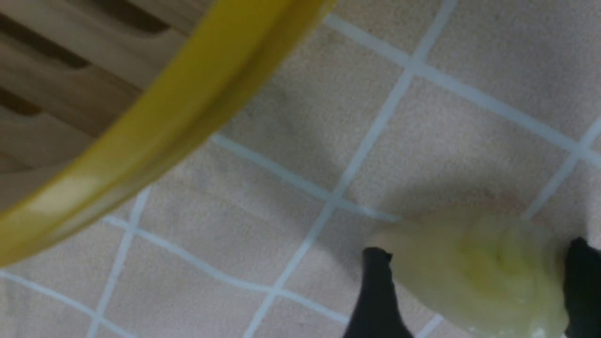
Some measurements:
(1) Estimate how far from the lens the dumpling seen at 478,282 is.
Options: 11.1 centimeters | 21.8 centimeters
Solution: 11.1 centimeters
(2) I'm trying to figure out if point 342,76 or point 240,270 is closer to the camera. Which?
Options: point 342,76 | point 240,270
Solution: point 342,76
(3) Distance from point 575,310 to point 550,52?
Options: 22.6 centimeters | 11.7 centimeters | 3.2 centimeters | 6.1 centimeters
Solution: 6.1 centimeters
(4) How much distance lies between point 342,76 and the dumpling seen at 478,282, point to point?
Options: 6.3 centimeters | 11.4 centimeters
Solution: 6.3 centimeters
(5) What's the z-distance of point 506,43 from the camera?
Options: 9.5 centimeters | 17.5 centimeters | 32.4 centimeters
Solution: 9.5 centimeters
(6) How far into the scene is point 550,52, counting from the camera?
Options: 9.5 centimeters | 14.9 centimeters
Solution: 9.5 centimeters
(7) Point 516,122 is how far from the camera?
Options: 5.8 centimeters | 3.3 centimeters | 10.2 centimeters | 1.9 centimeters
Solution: 10.2 centimeters
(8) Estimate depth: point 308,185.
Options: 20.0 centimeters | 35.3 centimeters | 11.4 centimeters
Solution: 11.4 centimeters
